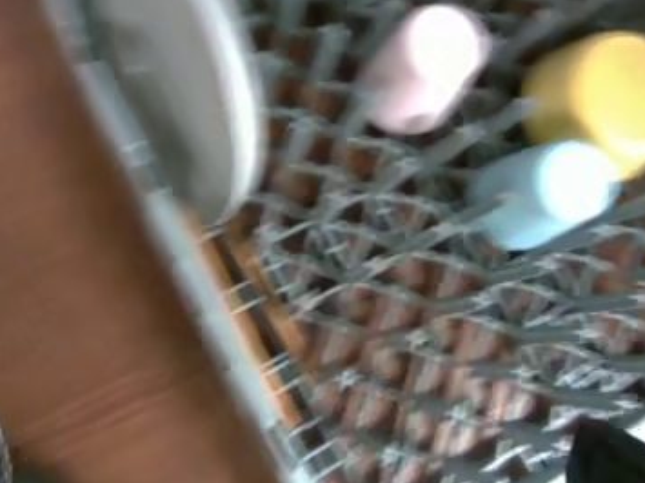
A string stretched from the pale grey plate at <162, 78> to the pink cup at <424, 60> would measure 0.18 meters.
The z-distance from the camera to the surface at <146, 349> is 0.44 meters.
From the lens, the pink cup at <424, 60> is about 0.40 meters away.
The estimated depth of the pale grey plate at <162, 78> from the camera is 0.39 meters.
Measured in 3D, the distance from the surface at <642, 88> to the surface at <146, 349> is 0.42 meters.
